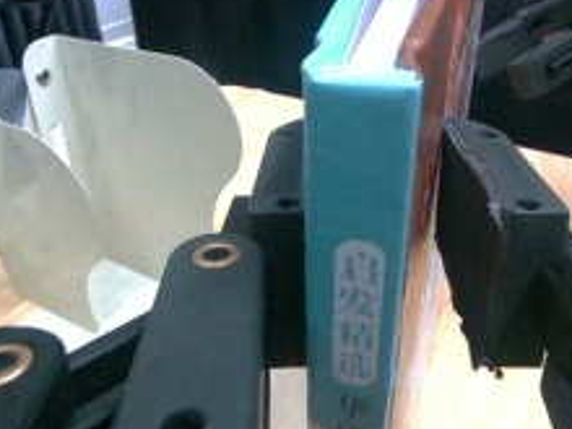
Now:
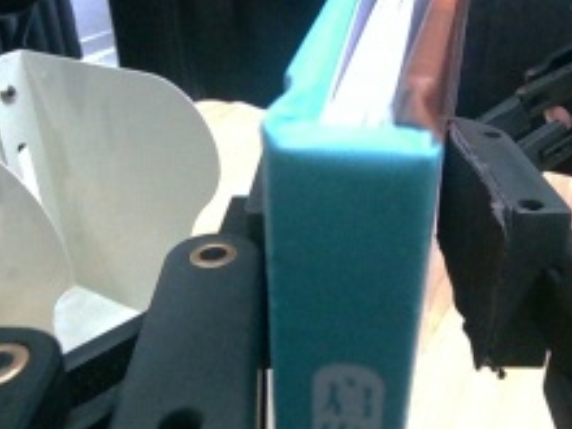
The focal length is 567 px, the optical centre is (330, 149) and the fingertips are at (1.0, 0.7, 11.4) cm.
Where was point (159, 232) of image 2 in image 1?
[184, 209]
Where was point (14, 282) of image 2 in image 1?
[49, 254]
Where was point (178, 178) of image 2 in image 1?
[201, 158]
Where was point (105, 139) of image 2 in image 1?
[133, 119]
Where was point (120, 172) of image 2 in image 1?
[147, 152]
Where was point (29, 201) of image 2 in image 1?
[65, 176]
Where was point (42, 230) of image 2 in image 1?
[76, 204]
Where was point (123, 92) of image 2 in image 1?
[151, 75]
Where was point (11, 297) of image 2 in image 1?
[47, 268]
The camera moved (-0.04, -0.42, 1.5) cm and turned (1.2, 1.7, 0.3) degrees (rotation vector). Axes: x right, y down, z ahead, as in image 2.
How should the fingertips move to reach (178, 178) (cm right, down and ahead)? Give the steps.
Same point in image 1: (201, 158)
Lens distortion: small
Without the rotation = (201, 158) rotated by (-1.2, -1.7, -0.3) degrees = (183, 171)
Shift in y = 171 − 178 = -7 px, too small to triangulate
Depth ≈ 30.4 cm
Right of the camera = (x − centre x) × depth ÷ focal length = (178 − 330) × 30.4 ÷ 567 = -8.1 cm
Down from the camera = (y − centre y) × depth ÷ focal length = (178 − 149) × 30.4 ÷ 567 = 1.6 cm
Offset = (right, down, depth) − fingertips = (-8.1, 1.6, 30.4) − (1.0, 0.7, 11.4) = (-9.1, 0.9, 19.0) cm
Would the fingertips close on that exact spot? no
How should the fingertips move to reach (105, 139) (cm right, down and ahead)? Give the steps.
Same point in image 1: (133, 119)
Lens distortion: small
Without the rotation = (133, 119) rotated by (-1.2, -1.7, -0.3) degrees = (114, 132)
Shift in x = 114 − 105 = 9 px, too small to triangulate
Depth ≈ 31.9 cm
Right of the camera = (x − centre x) × depth ÷ focal length = (105 − 330) × 31.9 ÷ 567 = -12.7 cm
Down from the camera = (y − centre y) × depth ÷ focal length = (139 − 149) × 31.9 ÷ 567 = -0.6 cm
Offset = (right, down, depth) − fingertips = (-12.7, -0.6, 31.9) − (1.0, 0.7, 11.4) = (-13.7, -1.3, 20.5) cm
Would the fingertips close on that exact spot? no
